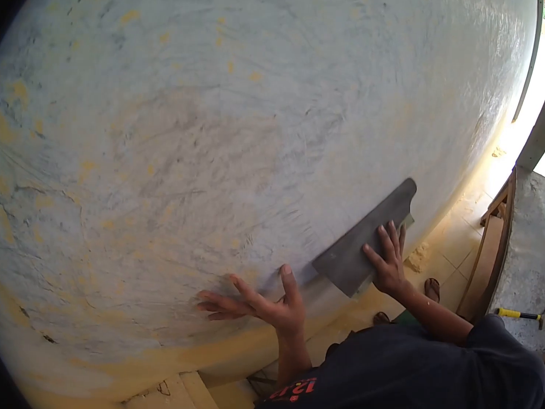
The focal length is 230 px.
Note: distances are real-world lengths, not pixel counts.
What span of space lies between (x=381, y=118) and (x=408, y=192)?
0.691 ft

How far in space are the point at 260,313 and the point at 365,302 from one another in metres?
1.135

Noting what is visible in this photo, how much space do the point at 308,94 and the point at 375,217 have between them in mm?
268

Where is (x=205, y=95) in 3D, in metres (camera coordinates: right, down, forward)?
(-0.042, -0.064, 0.119)

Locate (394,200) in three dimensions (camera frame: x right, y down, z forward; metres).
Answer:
(0.212, -0.007, 0.354)

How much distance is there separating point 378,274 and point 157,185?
1.341 ft

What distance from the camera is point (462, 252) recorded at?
108.0 cm

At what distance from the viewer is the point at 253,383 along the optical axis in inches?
55.66

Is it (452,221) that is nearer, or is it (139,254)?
(139,254)

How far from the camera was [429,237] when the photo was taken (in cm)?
124.6

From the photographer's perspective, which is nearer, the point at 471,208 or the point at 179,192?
the point at 179,192

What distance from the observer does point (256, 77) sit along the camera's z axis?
0.415 feet

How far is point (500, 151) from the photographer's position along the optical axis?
1.146m

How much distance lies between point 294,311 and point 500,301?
811mm

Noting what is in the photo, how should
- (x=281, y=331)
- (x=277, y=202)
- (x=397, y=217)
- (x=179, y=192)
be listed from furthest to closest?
(x=397, y=217)
(x=281, y=331)
(x=277, y=202)
(x=179, y=192)

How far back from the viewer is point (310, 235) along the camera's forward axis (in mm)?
294

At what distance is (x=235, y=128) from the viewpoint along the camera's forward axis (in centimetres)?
14.5

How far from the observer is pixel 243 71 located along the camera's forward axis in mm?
120

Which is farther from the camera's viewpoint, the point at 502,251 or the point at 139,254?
the point at 502,251

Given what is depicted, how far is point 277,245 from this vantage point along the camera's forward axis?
0.274m

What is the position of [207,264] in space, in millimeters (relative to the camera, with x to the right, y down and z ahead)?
(-70, 62, 226)

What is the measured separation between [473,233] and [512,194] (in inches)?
26.45

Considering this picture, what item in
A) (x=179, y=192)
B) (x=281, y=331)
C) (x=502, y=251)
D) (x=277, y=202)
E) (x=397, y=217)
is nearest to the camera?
(x=179, y=192)
